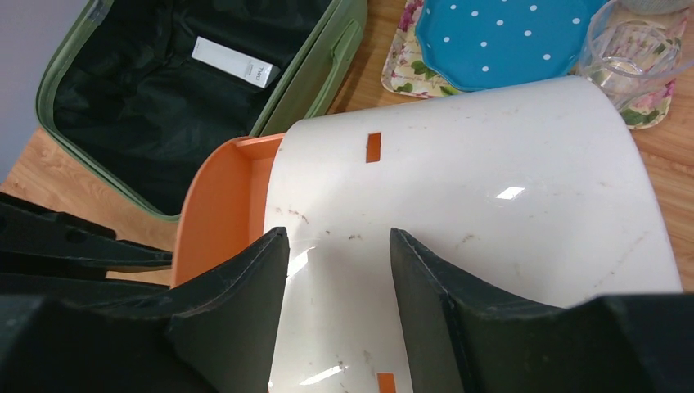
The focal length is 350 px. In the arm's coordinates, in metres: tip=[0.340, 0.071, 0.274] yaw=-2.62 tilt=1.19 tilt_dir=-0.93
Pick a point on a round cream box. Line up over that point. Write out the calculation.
Round cream box: at (491, 180)
Where the gripper would land: (339, 241)
Gap right in the picture ~ 0.068 m
Gap up in the picture ~ 0.023 m
Picture right, in the arm's axes = (cos(yaw), sin(yaw)) = (cos(-2.62), sin(-2.62)) = (-0.867, -0.498)
Picture up, in the arm's axes = (-sin(yaw), cos(yaw)) = (0.498, -0.867)
Move = gap right * picture right + gap up * picture up = 0.068 * (-0.867, -0.498) + 0.023 * (0.498, -0.867) = (-0.048, -0.054) m
Target = tip + move = (0.340, 0.071) + (-0.048, -0.054) = (0.292, 0.017) m
Distance to move = sqrt((-0.048)**2 + (-0.054)**2) = 0.072 m
Lined up to begin with (within 0.02 m)? 0.072 >= 0.02, so no
